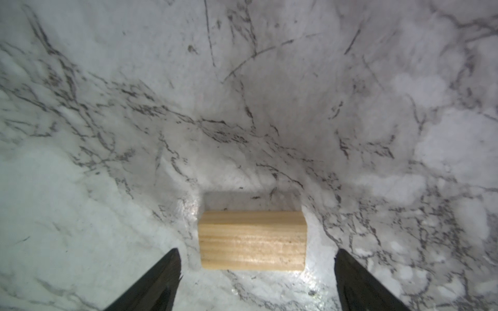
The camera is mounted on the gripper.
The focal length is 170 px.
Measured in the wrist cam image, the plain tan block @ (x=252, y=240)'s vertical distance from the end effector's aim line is 8mm up.
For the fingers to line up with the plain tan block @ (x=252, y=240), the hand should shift 1mm to the left.
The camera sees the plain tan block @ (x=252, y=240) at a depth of 96mm.
